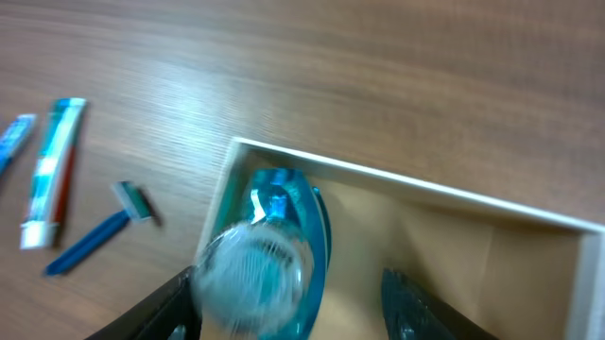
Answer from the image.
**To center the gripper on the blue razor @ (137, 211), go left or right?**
Left

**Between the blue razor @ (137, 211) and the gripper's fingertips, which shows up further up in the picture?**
The blue razor @ (137, 211)

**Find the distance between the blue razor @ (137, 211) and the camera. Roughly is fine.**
Roughly 26 cm

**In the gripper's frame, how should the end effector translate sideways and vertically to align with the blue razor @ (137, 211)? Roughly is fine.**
14 cm left, 7 cm down

